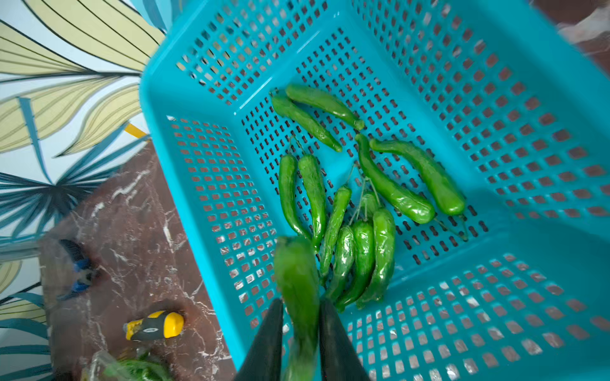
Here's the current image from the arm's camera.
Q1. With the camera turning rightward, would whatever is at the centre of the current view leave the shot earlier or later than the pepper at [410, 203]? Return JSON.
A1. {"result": "earlier"}

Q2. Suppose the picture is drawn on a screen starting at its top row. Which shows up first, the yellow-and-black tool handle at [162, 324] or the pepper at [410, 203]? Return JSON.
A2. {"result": "the pepper"}

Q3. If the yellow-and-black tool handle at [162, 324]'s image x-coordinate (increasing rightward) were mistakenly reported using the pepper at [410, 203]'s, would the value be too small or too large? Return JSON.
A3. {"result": "too large"}

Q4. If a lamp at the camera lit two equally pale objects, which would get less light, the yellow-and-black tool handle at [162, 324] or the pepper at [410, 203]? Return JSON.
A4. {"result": "the yellow-and-black tool handle"}

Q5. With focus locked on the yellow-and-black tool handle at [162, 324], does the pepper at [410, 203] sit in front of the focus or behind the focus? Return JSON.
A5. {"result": "in front of the focus"}

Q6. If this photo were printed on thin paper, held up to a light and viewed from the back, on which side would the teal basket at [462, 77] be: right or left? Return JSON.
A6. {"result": "left"}

